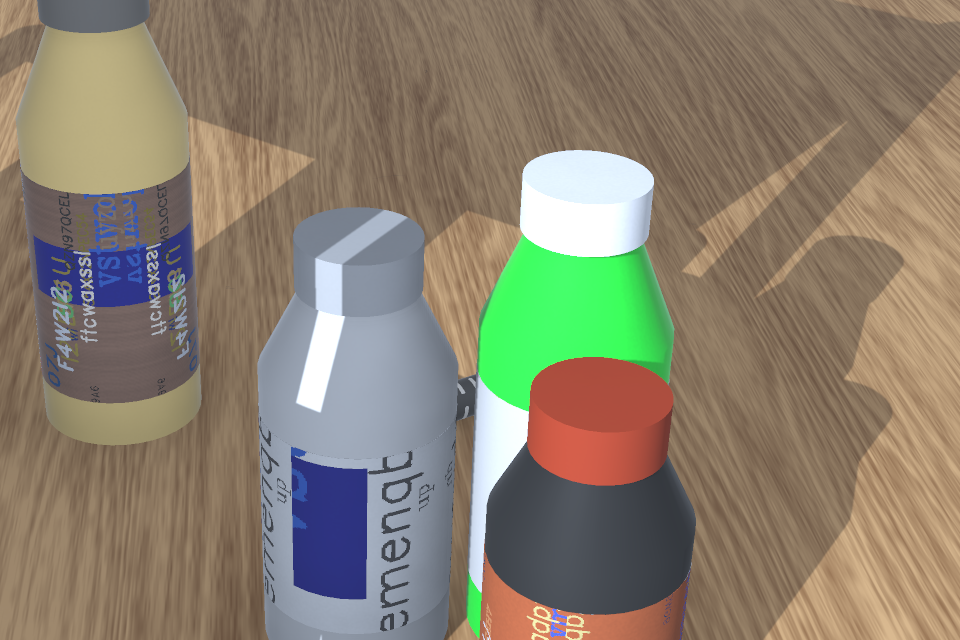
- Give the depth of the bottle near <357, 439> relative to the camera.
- ~37.4 cm
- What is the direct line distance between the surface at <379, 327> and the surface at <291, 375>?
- ~2.4 cm
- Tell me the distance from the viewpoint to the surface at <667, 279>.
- ~60.5 cm
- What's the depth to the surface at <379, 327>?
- ~37.2 cm
